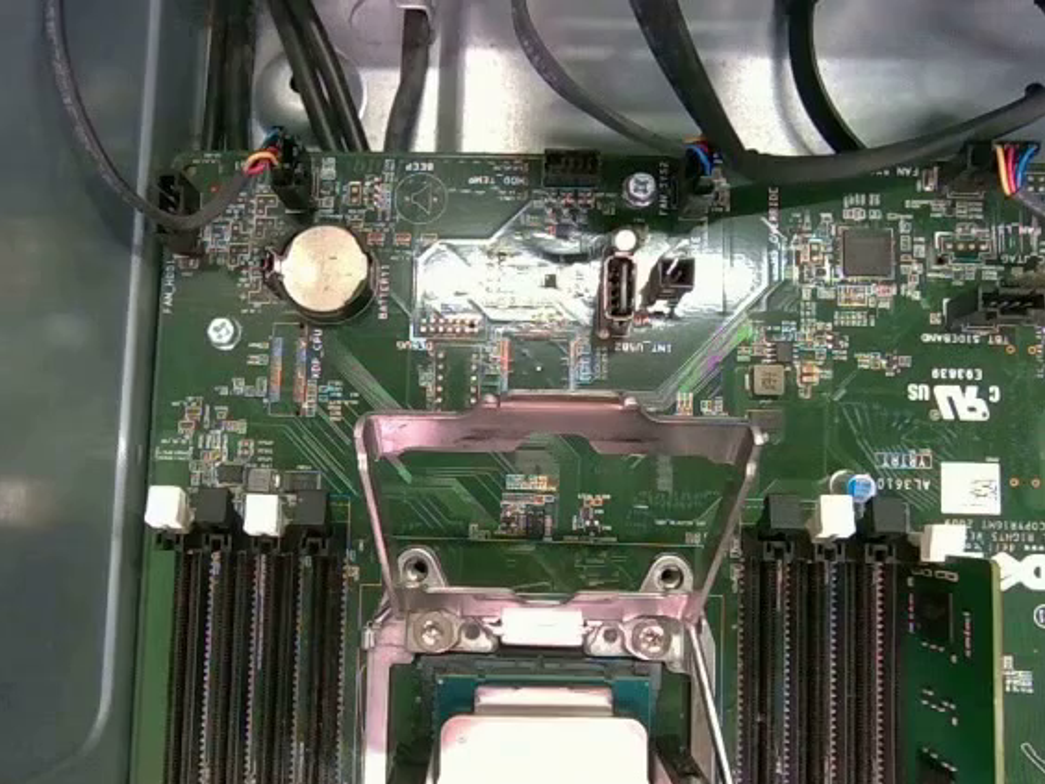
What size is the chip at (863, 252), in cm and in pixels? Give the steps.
Physical size ≈ 1.1 cm
Opposite edges: (842, 252), (892, 252)
Size in the image = 892 - 842 = 50 px
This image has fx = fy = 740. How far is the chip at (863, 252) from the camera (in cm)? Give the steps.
Distance = focal length * physical size / size in the image = 740 * 1.1 / 50 = 16.3 cm
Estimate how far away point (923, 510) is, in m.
0.161
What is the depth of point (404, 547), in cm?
16.3
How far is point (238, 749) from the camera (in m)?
0.159
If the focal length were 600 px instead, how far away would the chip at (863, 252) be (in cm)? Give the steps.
Distance = focal length * physical size / size in the image = 600 * 1.1 / 50 = 13.2 cm
